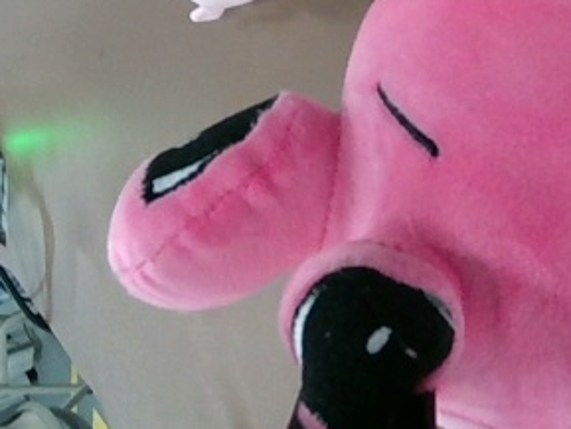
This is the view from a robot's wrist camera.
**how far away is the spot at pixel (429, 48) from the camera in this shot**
Approximately 16.4 cm.

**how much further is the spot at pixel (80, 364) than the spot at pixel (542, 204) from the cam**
Approximately 99.5 cm.

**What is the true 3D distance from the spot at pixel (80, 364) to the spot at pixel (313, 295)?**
My estimate is 106.8 cm.

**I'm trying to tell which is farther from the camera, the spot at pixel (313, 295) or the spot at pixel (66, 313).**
The spot at pixel (66, 313) is further away.

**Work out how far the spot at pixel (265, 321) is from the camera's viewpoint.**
Its depth is about 71.6 cm.

